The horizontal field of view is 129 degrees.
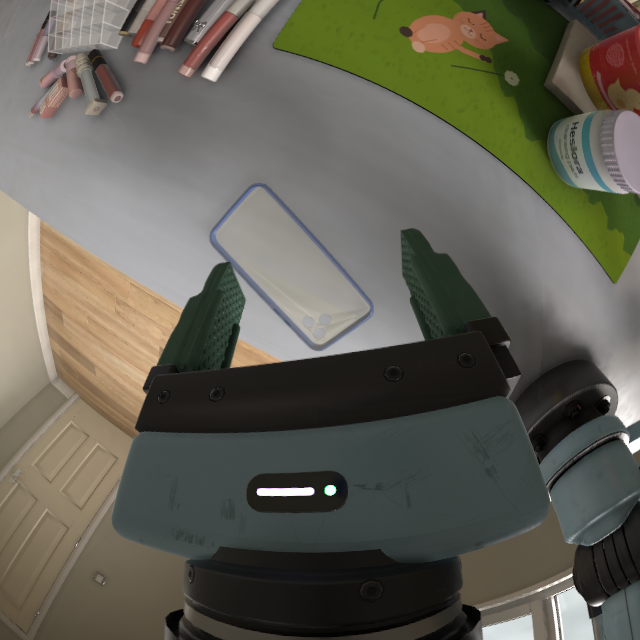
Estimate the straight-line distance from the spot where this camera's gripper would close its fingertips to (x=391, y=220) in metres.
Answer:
0.10

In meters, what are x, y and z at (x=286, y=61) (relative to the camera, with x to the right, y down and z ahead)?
(-0.027, -0.208, 0.160)

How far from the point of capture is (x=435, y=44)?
133 millimetres

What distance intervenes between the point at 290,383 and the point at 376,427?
0.02 m

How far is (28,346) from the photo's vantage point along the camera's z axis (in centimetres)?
138.0

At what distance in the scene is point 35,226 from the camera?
3.614 feet

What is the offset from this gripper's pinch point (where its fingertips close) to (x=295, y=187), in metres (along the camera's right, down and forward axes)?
(-0.018, -0.077, 0.059)

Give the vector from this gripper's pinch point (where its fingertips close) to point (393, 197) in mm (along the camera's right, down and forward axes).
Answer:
(58, -66, 50)

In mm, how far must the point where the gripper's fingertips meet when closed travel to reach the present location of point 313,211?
87

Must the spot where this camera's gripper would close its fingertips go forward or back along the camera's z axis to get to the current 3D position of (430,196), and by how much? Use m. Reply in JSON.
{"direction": "forward", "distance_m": 0.044}

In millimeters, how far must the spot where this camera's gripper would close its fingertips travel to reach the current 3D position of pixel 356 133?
121

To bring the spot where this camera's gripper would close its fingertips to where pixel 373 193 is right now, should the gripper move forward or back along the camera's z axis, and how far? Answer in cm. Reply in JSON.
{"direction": "forward", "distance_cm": 5.2}

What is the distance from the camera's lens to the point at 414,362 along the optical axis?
6.3cm

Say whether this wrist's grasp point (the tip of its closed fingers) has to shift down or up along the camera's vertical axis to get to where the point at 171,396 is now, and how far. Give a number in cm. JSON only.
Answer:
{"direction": "down", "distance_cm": 5.0}

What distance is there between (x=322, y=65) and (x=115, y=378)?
2.08m

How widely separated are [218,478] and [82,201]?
0.37 meters

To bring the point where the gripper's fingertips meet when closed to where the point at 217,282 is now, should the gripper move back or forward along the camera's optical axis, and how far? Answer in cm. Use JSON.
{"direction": "back", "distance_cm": 2.0}

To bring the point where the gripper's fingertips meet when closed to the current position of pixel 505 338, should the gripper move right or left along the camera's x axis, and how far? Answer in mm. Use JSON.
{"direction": "right", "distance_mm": 56}

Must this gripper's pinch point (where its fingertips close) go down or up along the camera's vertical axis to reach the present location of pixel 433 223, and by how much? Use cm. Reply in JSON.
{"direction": "up", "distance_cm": 4.8}

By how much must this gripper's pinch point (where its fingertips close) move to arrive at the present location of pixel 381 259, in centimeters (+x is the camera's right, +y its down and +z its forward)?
(5.2, -2.0, 7.4)
